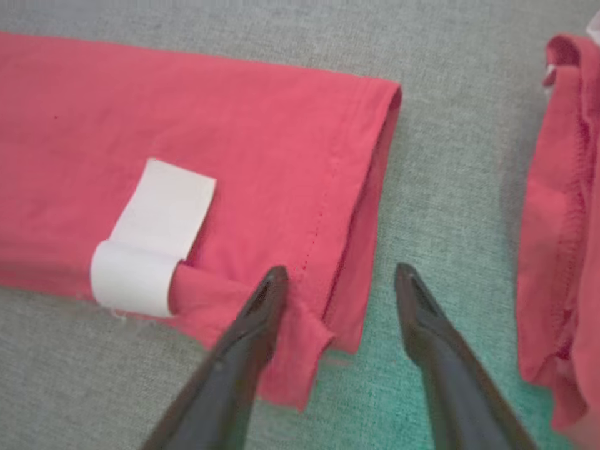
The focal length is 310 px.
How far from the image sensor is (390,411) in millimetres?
103

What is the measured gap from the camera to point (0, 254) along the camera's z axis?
13.0 centimetres

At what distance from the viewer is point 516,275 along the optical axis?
0.355ft

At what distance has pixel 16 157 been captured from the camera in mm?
147

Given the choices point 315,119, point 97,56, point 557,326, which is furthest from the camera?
point 97,56

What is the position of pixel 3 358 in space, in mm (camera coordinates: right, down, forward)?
(-124, 56, 133)

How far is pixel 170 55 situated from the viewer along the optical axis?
149 mm

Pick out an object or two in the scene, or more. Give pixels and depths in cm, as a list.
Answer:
- white label [154,230]: 12.5 cm

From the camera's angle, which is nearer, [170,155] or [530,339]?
[530,339]

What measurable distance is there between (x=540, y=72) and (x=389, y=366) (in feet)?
0.487

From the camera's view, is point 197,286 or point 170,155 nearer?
point 197,286

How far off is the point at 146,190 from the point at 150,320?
0.169 feet

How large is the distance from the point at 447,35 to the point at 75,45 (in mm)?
179

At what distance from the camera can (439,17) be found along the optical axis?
0.149 m

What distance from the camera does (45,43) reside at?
0.165 meters

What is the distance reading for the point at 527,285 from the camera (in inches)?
3.86

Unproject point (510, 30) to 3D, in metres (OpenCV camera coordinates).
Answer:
(0.102, -0.095, 0.142)

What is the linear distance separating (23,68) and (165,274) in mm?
139
